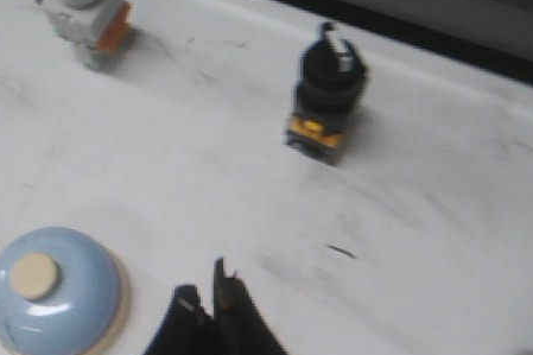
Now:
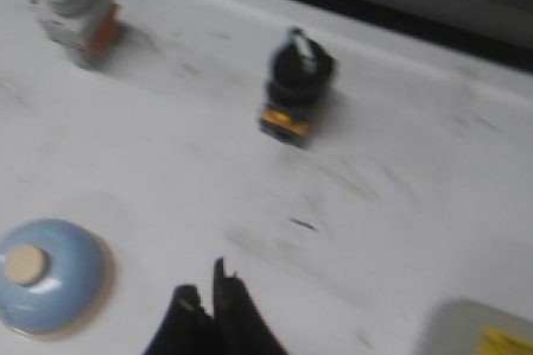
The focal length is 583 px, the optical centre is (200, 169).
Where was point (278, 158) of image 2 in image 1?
[308, 175]
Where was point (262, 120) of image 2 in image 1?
[290, 131]
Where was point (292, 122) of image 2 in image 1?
[324, 133]
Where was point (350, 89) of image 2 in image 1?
[381, 106]
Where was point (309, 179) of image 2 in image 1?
[342, 200]
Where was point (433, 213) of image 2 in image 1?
[479, 242]
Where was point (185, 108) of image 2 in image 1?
[209, 118]
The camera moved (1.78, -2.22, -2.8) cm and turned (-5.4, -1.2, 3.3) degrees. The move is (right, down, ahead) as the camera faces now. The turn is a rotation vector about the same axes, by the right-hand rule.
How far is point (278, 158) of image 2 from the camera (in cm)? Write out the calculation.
In image 1: (308, 175)
Lens distortion: small
Without the rotation = (308, 175) rotated by (5.4, 1.2, -3.3) degrees = (320, 113)
Parallax in y = 113 - 158 = -45 px
Pixels from centre = 113 - 169 = -56 px
Depth = (focal length * move down - pixels from centre * move ahead) / parallax = (583 * (-2.22) - (-56) * (-2.8)) / (-45) = (-1294.26 - 156.8) / (-45) = -1451.06 / (-45) = 32.2 cm
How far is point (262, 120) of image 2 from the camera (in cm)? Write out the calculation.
In image 1: (290, 131)
Lens distortion: small
Without the rotation = (290, 131) rotated by (5.4, 1.2, -3.3) degrees = (300, 70)
Parallax in y = 70 - 120 = -50 px
Pixels from centre = 70 - 169 = -99 px
Depth = (focal length * move down - pixels from centre * move ahead) / parallax = (583 * (-2.22) - (-99) * (-2.8)) / (-50) = (-1294.26 - 277.2) / (-50) = -1571.46 / (-50) = 31.4 cm
